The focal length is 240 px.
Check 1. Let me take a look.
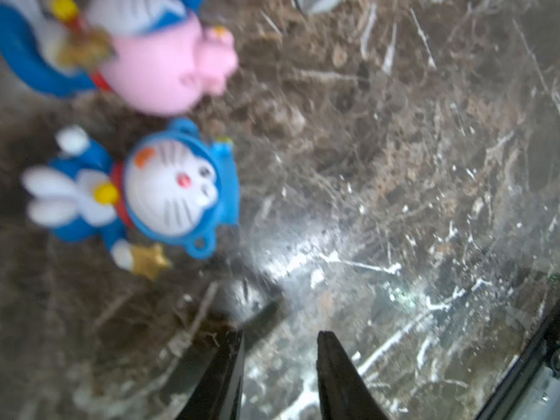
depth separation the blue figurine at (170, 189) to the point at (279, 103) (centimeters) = 3.9
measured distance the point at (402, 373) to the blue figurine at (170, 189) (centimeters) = 18.3
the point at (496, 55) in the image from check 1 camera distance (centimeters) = 16.3
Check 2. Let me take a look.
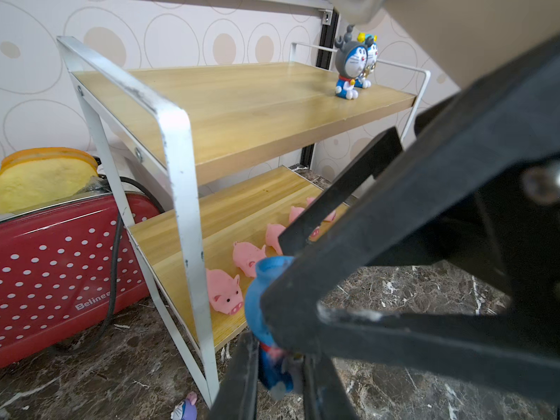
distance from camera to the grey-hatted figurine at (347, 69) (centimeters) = 21.8
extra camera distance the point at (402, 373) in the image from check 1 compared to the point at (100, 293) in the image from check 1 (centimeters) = 8.1
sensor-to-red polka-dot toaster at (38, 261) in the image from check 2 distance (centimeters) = 27.6
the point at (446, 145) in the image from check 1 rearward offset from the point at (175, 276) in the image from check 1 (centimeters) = 6.3
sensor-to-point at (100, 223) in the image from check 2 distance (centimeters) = 30.3
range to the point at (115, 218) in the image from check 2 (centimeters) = 31.2
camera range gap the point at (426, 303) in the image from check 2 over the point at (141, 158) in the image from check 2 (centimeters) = 34.1
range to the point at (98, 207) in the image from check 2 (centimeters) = 29.7
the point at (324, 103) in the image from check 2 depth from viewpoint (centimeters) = 20.7
